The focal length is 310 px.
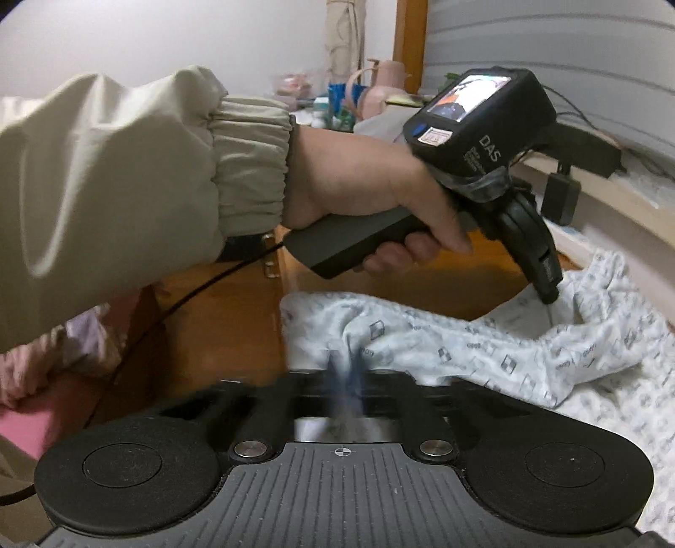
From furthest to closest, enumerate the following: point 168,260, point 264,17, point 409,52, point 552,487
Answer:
point 264,17 → point 409,52 → point 168,260 → point 552,487

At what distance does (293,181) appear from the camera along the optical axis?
0.569 ft

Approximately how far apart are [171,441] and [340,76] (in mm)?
1427

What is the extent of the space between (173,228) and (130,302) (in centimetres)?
104.9

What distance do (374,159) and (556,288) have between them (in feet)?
0.498

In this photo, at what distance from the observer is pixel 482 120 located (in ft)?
0.431

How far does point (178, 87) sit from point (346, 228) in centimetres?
13.0

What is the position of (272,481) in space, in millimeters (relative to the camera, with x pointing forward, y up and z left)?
(46, -35, 13)

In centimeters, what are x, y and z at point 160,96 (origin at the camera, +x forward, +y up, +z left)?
(11.0, 8.6, 8.7)

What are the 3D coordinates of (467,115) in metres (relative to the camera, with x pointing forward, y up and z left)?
(0.136, 0.084, -0.062)

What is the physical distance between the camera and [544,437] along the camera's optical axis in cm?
5.1

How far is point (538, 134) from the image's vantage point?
0.134 meters

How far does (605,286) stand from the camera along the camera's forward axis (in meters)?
0.254

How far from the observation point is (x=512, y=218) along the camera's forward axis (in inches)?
6.08

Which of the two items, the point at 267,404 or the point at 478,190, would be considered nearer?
the point at 267,404

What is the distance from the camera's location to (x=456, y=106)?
0.150 meters

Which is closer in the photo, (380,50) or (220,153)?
(220,153)

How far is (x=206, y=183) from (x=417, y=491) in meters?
0.154

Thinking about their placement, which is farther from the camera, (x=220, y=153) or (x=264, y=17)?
(x=264, y=17)

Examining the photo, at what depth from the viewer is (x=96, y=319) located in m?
0.607

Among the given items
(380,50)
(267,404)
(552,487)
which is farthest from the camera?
(380,50)

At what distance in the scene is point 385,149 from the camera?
168mm

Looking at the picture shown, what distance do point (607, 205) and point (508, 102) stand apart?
364 mm
